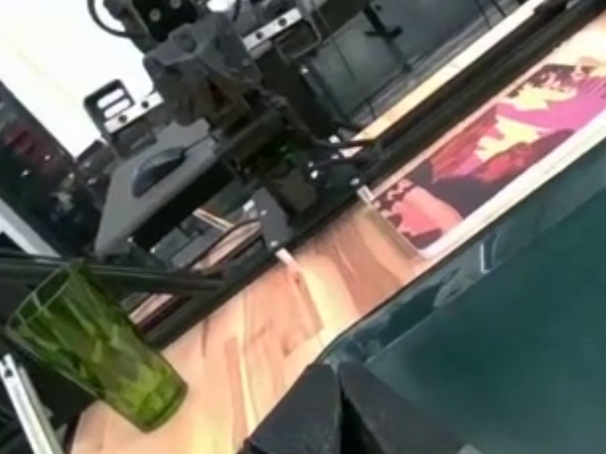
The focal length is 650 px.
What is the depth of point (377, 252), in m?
0.567
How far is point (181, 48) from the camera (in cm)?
48.0
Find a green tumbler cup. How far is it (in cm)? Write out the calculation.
Position in the image: (72, 326)
Edge pixels: (35, 289), (165, 420)
Apparent size = √((165 − 35)² + (420 − 289)²) = 185 px
Actual size ≈ 16.5 cm
Distance = focal length × actual size ÷ apparent size = 650 × 16.5 ÷ 185 = 58.0 cm
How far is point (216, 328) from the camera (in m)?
0.671
